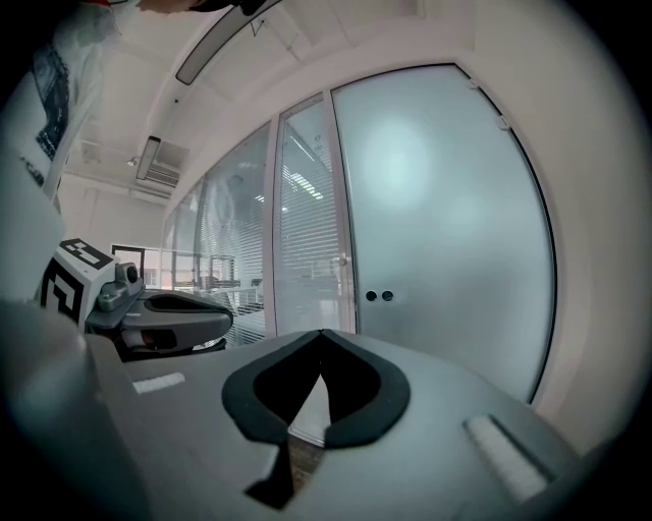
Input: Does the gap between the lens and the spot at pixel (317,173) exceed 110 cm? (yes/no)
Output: No.
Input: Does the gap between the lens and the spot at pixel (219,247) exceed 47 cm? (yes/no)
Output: Yes.
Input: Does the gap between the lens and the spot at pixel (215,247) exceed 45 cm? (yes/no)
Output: Yes.
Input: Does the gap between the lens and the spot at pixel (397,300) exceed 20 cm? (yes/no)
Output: Yes.
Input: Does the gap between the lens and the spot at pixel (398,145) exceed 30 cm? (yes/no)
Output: Yes.
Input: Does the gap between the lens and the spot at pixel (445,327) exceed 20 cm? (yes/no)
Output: Yes.
